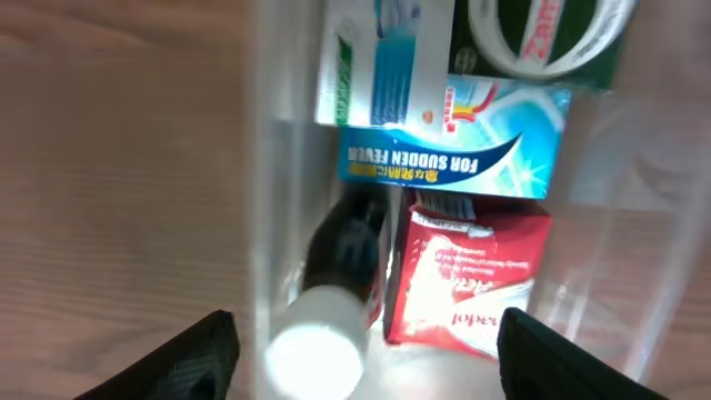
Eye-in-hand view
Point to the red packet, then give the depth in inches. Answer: (472, 282), 7 inches
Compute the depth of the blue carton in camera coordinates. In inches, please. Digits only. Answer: 6
